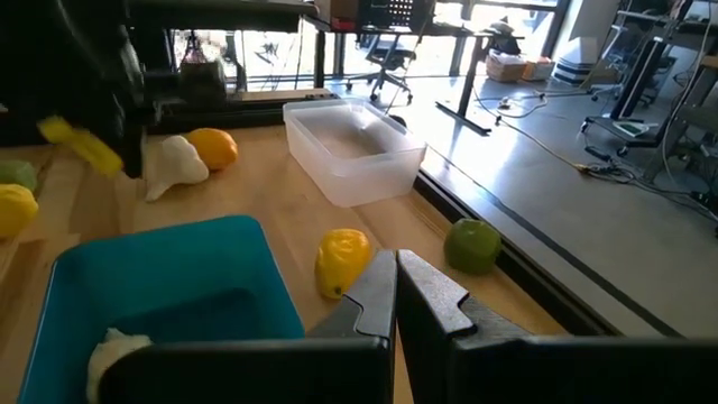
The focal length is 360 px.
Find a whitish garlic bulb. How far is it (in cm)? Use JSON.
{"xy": [177, 167], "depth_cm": 40.4}
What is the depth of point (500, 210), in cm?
210.1
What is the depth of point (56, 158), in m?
0.443
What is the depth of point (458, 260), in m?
0.343
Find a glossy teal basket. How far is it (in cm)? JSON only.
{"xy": [177, 284], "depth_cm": 27.4}
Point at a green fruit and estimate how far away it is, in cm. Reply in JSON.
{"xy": [472, 242], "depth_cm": 33.4}
